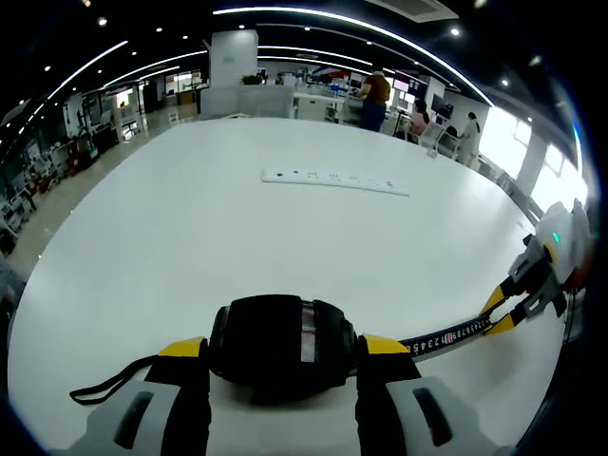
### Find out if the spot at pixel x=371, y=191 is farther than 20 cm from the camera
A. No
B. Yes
B.

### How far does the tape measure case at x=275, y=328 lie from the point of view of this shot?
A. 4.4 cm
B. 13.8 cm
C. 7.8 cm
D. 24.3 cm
C.

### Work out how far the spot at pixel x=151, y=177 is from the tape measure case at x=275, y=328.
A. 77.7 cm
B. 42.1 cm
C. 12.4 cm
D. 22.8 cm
B.

